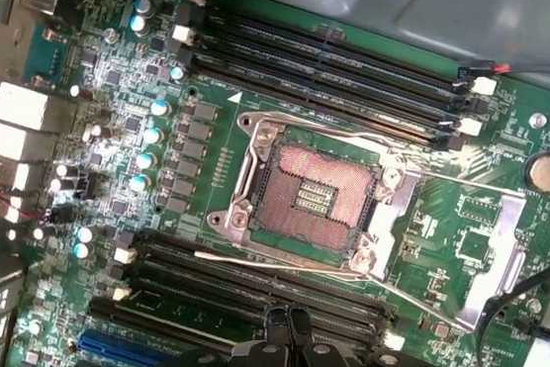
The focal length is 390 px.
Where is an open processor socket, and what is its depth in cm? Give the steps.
Pixel: (314, 197)
Endpoints: (240, 172), (395, 219)
Span in pixels = √((395 − 240)² + (219 − 172)²) = 162 px
Real span ≈ 8.5 cm
Depth = focal length × real span ÷ span in pixels = 390 × 8.5 ÷ 162 = 20.5 cm
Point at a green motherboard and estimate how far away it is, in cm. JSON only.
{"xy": [457, 251], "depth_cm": 21.1}
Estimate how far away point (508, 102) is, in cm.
20.1
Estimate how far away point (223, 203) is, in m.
0.214
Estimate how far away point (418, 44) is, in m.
0.196
